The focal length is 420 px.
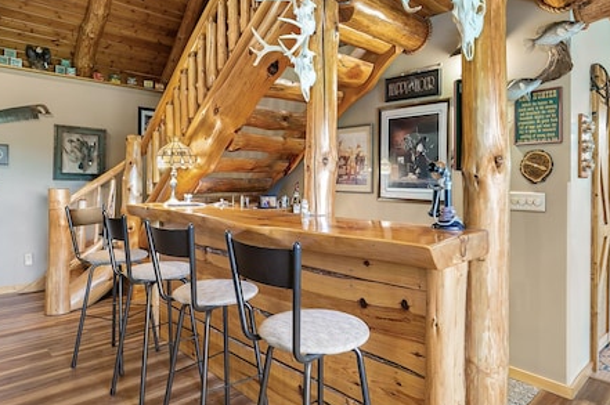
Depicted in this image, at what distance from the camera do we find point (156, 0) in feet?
16.6

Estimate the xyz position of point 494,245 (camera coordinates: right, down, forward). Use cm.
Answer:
(80, 18, 177)

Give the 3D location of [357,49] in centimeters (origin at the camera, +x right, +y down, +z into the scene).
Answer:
(49, -141, 379)

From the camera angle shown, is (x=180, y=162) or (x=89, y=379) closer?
(x=89, y=379)

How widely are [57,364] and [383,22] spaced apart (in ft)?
10.9

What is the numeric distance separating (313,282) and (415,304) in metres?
0.56

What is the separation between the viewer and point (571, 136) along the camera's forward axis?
2.61 meters

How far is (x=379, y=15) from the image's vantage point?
116 inches

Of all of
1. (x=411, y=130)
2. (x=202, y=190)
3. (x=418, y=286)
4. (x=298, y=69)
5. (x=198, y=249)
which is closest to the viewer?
(x=418, y=286)

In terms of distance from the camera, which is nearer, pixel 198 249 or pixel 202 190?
pixel 198 249

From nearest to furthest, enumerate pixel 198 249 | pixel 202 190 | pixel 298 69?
1. pixel 298 69
2. pixel 198 249
3. pixel 202 190

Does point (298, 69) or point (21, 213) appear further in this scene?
point (21, 213)

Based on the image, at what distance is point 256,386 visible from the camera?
2526 millimetres

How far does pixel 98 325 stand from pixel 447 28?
3806mm

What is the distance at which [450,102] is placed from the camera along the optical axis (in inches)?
127

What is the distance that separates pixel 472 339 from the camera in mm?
1726

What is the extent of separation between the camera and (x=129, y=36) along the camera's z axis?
5244mm

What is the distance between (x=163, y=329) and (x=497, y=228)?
2.72 m

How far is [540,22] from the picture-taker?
105 inches

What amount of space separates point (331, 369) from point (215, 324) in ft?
3.50

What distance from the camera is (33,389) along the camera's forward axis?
264 cm

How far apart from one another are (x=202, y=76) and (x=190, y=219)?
1.51 meters

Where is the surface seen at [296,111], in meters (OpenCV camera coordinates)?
(-0.08, -0.89, 4.02)
